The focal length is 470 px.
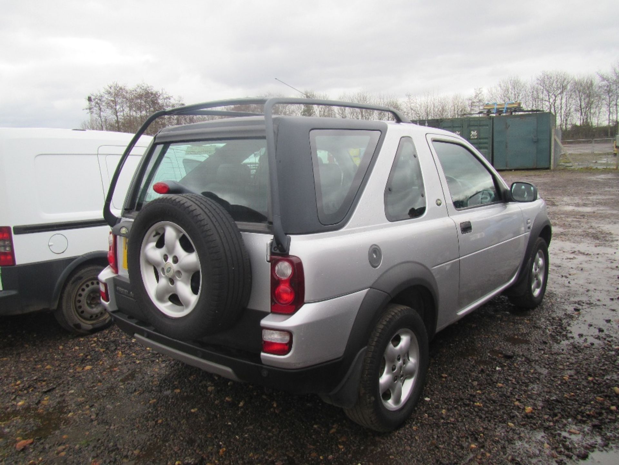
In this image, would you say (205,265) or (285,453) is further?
(285,453)

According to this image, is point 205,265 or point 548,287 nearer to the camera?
point 205,265

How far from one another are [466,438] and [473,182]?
197 centimetres

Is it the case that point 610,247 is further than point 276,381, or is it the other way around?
point 610,247

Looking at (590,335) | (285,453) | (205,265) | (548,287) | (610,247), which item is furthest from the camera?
(610,247)

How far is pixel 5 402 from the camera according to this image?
319cm

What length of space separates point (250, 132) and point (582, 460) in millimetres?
2467

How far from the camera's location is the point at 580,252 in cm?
707

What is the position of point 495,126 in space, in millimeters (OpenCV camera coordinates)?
(8979, -5125, 22578)

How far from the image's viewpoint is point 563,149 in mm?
23938

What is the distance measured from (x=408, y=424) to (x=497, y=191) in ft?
7.18

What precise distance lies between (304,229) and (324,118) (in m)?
0.73

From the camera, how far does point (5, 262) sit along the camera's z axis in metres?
3.69

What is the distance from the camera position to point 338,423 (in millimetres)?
2824

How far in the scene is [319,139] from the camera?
2.49 meters

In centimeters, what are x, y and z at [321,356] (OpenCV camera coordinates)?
(6, 59, 223)

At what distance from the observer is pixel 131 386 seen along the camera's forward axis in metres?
3.35

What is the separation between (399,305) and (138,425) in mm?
1745

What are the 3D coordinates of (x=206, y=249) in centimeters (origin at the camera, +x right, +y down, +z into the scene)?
(-47, 8, 212)

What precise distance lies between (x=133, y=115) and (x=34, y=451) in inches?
818

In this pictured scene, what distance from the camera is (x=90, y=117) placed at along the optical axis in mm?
21641

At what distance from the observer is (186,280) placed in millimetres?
2271

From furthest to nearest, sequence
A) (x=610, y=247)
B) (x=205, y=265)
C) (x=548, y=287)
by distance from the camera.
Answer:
(x=610, y=247) → (x=548, y=287) → (x=205, y=265)
